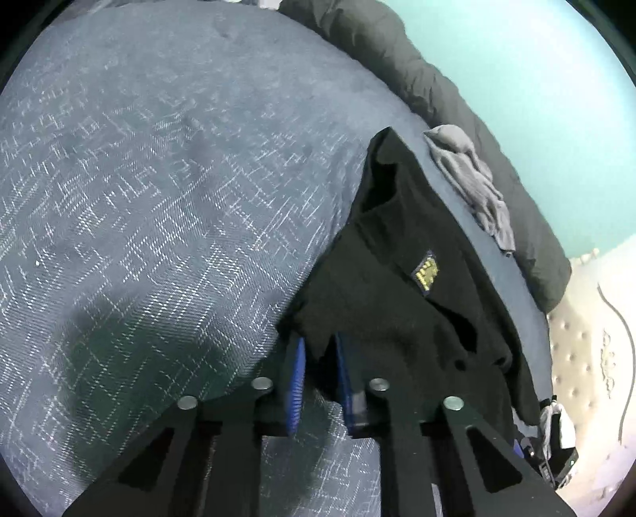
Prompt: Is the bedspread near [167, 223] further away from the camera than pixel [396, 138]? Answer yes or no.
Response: No

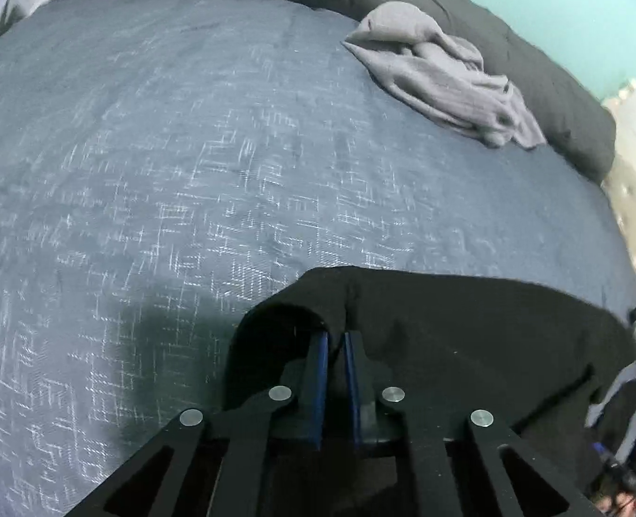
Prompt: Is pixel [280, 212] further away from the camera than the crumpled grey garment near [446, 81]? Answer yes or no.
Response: No

